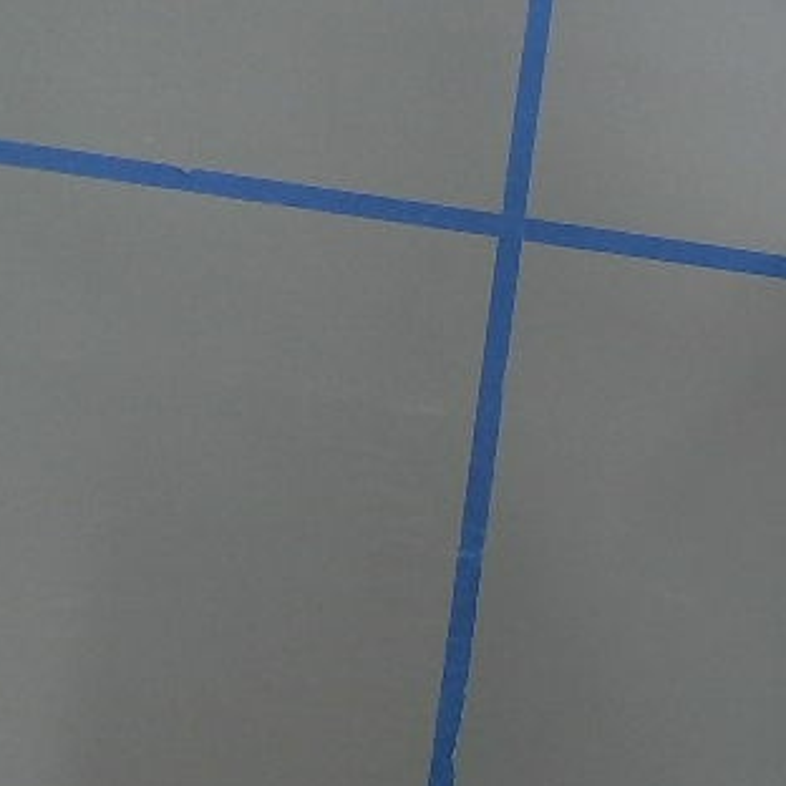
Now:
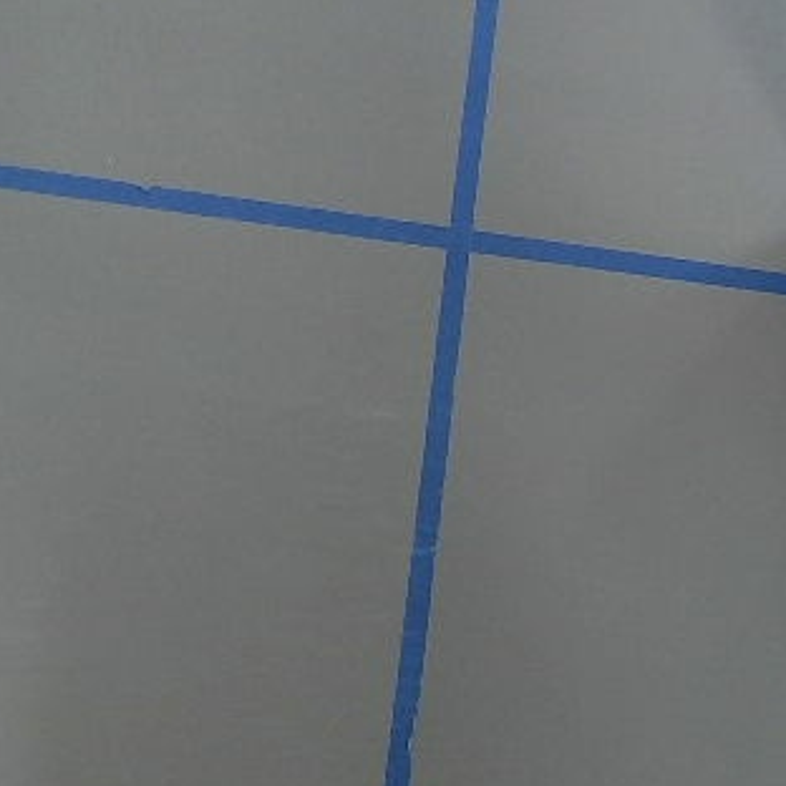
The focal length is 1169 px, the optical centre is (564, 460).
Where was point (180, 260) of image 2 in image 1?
[221, 246]
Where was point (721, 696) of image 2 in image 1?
[779, 711]
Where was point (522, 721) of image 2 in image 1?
[570, 733]
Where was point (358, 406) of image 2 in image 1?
[404, 401]
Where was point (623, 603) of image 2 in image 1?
[677, 611]
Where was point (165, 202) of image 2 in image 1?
[206, 185]
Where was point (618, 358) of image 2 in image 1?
[676, 354]
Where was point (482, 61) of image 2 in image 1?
[537, 39]
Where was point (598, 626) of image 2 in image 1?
[650, 634]
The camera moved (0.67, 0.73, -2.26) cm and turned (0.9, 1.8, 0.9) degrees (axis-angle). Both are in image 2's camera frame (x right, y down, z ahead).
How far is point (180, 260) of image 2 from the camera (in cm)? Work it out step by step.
In image 1: (221, 246)
Lens distortion: small
Without the rotation = (221, 246) rotated by (-0.9, -1.8, -0.9) degrees = (179, 269)
Shift in y = 269 - 260 = 9 px, too small to triangulate
Depth by eye ≈ 49.5 cm
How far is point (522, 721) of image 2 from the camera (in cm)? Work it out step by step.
In image 1: (570, 733)
Lens distortion: small
Without the rotation = (570, 733) rotated by (-0.9, -1.8, -0.9) degrees = (538, 753)
Shift in y = 753 - 721 = 32 px
Pixels from centre = 753 - 460 = 293 px
Depth = (focal length * move down - pixels from centre * move ahead) / shift = (1169 * 0.73 - 293 * (-2.26)) / 32 = (853.37 - (-662.18)) / 32 = 1515.55 / 32 = 47.4 cm
